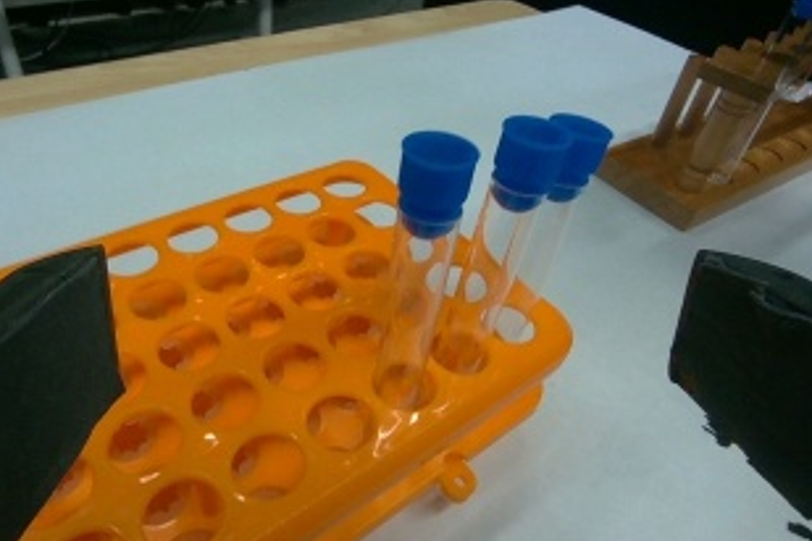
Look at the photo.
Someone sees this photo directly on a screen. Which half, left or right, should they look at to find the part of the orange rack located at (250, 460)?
left
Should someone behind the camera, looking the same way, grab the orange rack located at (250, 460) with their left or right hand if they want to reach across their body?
right
